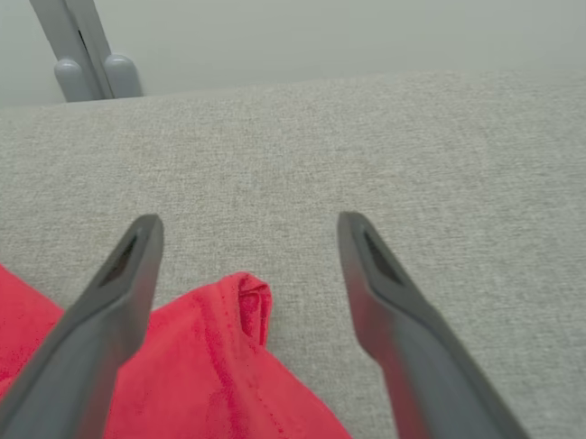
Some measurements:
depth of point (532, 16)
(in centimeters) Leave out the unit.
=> 59.9
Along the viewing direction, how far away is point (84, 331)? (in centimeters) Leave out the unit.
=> 7.3
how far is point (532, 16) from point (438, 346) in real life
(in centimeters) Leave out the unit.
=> 66.0
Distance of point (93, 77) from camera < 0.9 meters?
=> Yes.
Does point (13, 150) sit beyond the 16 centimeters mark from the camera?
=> Yes.
